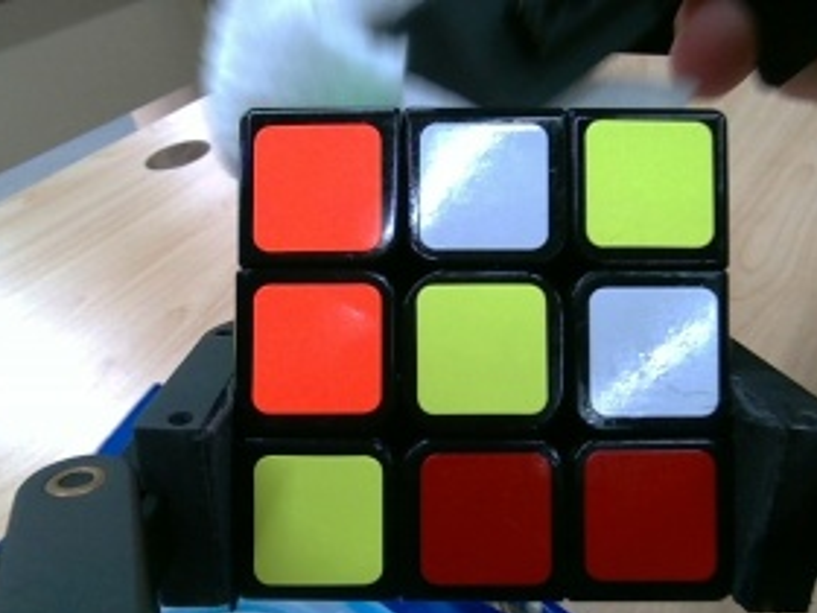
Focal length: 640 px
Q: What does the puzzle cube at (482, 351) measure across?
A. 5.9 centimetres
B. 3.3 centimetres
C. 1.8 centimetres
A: A. 5.9 centimetres
